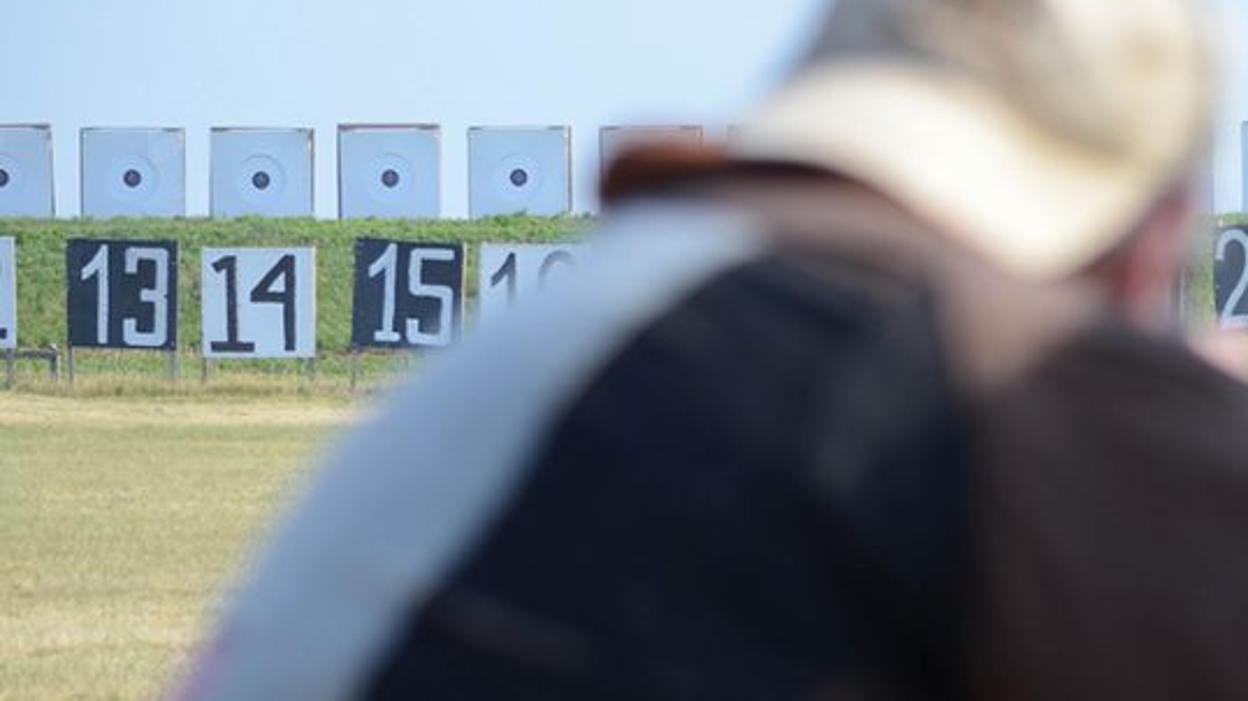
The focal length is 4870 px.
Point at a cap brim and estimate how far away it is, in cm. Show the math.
Position in the image: (954, 159)
Edge pixels: (773, 96), (1128, 226)
Apparent size = sqrt((1128 - 773)**2 + (226 - 96)**2) = 378 px
True size ~ 18.8 cm
Depth = focal length * true size / apparent size = 4870 * 18.8 / 378 = 242.2 cm
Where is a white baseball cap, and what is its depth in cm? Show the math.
Position in the image: (1010, 66)
Edge pixels: (745, 119), (1219, 42)
Apparent size = sqrt((1219 - 745)**2 + (119 - 42)**2) = 480 px
True size ~ 24.0 cm
Depth = focal length * true size / apparent size = 4870 * 24.0 / 480 = 243.5 cm
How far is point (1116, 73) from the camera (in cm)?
241.9
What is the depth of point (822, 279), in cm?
226.6
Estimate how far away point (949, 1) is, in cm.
243.2
